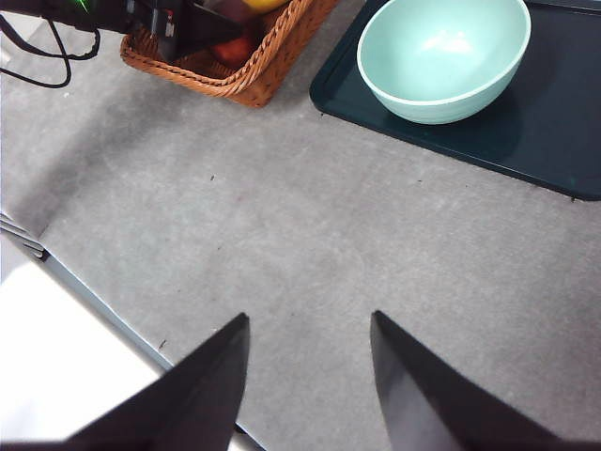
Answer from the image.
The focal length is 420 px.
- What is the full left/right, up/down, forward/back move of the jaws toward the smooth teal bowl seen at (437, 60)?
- 111 mm to the right, then 71 mm up, then 288 mm forward
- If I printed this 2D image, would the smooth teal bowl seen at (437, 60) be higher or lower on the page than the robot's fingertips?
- higher
